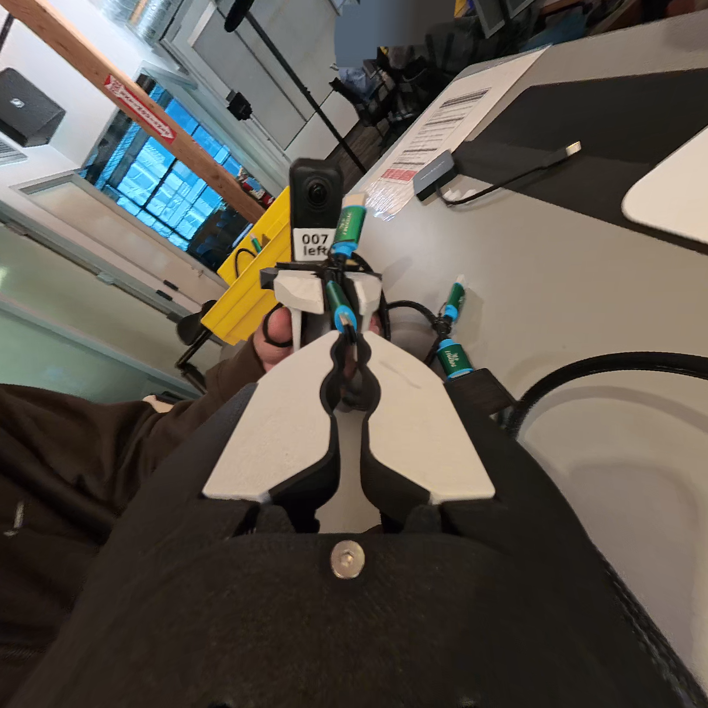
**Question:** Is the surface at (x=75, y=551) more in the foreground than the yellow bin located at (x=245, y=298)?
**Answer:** yes

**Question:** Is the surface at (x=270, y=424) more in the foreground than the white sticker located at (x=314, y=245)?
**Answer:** yes

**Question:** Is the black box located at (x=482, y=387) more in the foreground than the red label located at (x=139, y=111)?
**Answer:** yes

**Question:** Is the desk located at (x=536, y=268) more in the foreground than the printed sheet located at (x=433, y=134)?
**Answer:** yes

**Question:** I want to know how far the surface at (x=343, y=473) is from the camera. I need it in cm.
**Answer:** 26.2 centimetres

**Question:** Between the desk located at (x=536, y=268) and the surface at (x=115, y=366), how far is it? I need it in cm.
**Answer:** 293.2 centimetres

